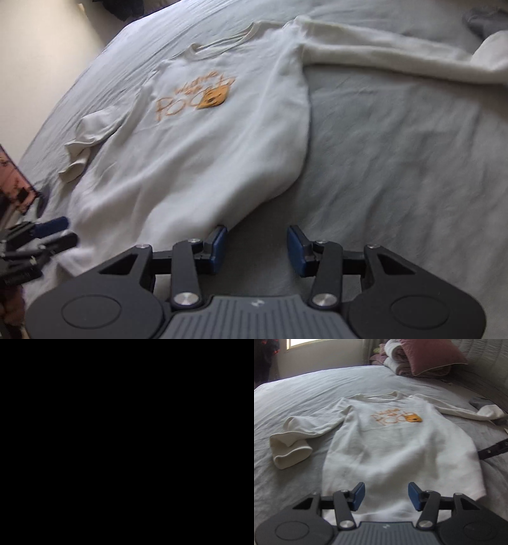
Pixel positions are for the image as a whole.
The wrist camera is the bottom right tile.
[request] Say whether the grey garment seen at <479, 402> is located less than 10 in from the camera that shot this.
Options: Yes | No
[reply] No
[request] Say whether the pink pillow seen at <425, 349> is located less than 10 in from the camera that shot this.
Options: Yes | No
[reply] No
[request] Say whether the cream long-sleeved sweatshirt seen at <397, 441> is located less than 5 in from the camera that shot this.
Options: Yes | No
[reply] No
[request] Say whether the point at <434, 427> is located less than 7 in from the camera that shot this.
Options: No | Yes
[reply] No
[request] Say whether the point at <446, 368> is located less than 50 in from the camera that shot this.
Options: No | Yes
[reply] Yes
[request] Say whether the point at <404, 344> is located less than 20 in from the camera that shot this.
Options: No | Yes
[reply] No
